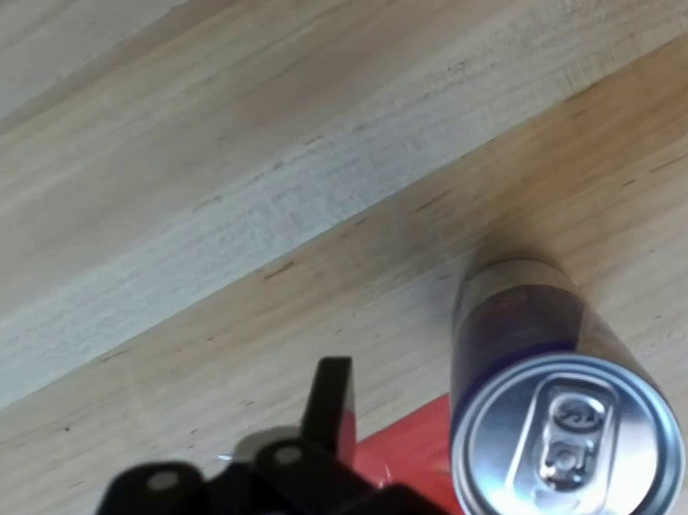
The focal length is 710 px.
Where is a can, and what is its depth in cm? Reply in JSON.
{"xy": [564, 426], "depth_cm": 15.6}
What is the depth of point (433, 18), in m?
0.264
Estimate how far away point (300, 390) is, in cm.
30.0
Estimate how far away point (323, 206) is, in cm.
28.2
